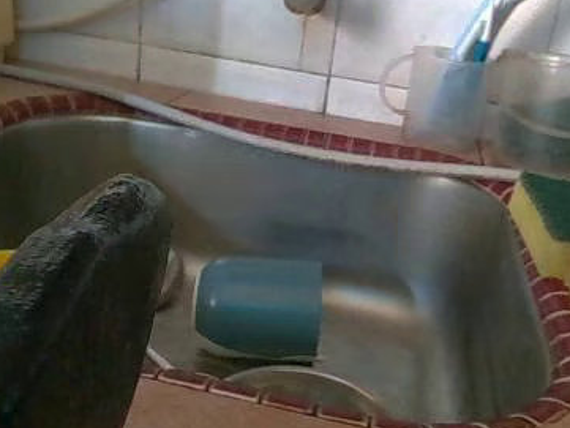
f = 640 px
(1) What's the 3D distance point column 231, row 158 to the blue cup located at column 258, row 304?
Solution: Around 13.6 centimetres.
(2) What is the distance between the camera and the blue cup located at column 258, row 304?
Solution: Around 47.0 centimetres.
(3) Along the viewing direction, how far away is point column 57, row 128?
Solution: Around 53.0 centimetres.
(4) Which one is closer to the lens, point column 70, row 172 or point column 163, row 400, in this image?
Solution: Point column 163, row 400.
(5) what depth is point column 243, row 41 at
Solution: Around 59.5 centimetres.
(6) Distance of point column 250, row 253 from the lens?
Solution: Around 57.4 centimetres.
